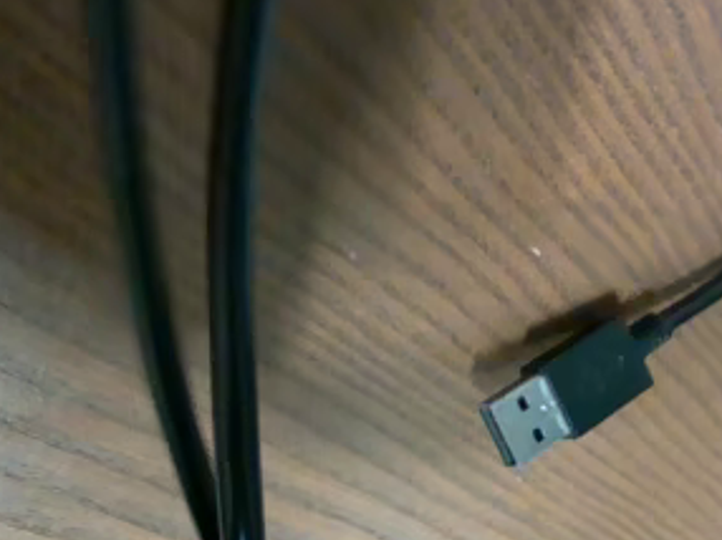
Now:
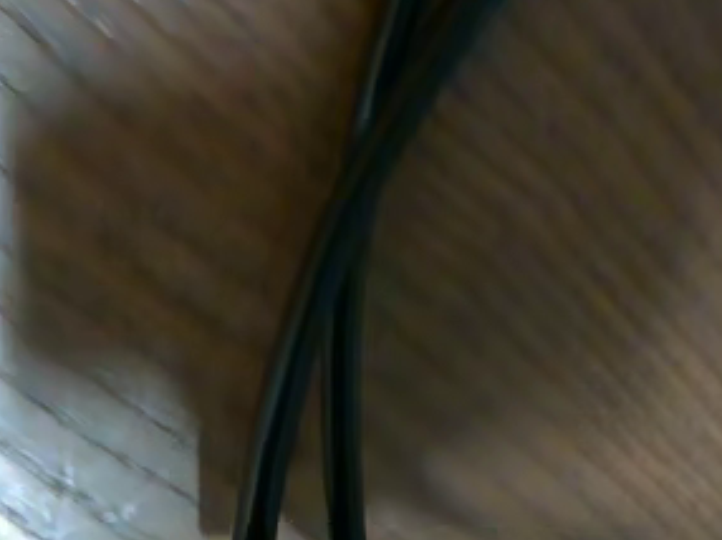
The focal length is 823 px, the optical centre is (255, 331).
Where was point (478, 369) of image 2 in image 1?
out of view
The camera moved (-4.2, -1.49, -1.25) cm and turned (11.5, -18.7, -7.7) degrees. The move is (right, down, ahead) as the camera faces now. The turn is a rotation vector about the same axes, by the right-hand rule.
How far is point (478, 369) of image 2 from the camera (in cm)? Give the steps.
Match in image 1: out of view, so can't triangulate
Depth by eye ≈ 10.0 cm
